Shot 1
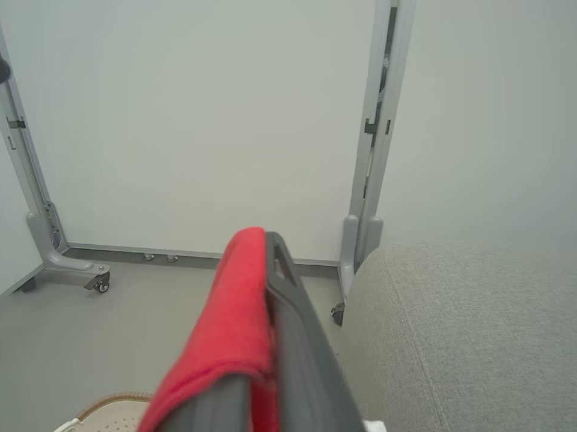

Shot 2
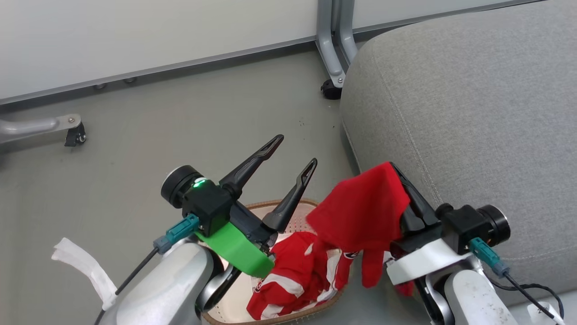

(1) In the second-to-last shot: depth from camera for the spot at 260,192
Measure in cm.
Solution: 84.8 cm
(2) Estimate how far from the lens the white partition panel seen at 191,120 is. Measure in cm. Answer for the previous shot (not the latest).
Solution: 76.7 cm
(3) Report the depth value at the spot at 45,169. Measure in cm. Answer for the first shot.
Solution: 83.0 cm
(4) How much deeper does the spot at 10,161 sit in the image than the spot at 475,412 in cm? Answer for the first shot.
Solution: 42.7 cm
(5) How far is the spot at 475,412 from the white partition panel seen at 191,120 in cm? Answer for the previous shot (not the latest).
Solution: 78.1 cm
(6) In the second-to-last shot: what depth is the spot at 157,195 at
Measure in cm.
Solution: 86.1 cm
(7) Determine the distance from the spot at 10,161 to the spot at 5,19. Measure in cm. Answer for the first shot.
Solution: 37.8 cm
